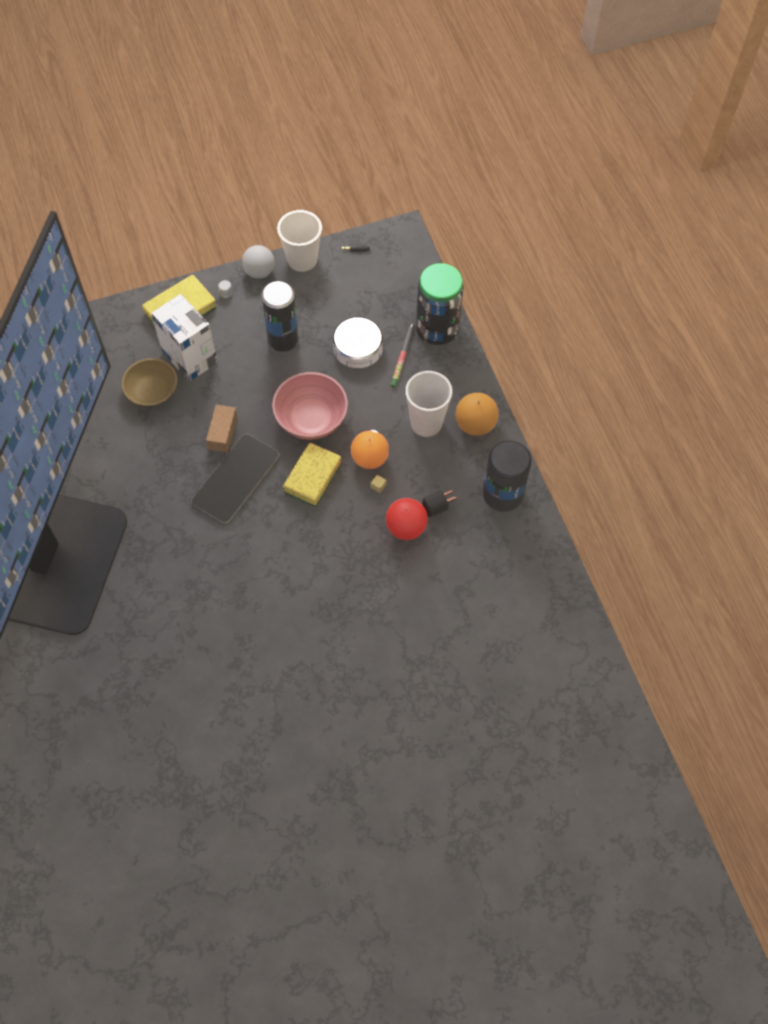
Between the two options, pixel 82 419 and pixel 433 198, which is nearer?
pixel 82 419

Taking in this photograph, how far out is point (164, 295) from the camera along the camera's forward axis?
2.121 meters

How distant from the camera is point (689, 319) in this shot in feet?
9.607

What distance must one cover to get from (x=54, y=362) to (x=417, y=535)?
604 mm

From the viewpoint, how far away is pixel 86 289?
9.693ft

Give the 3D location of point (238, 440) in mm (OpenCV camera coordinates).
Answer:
(-239, -117, 2017)

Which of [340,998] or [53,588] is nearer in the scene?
[340,998]

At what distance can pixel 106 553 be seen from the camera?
192.4 cm

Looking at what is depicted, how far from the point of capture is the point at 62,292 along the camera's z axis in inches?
66.99

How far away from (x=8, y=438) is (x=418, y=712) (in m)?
0.704

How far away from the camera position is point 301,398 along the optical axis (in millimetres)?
2054

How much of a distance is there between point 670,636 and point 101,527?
1245 millimetres

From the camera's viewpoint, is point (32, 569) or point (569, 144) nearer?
point (32, 569)

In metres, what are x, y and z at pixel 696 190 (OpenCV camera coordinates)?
(0.789, -0.812, 3.102)

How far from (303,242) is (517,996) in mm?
1292

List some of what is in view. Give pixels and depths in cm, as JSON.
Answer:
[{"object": "can", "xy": [280, 316], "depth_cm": 200.6}, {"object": "cup", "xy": [300, 239], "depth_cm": 218.0}]

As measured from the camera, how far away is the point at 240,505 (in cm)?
196.5

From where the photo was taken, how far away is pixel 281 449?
2020 mm
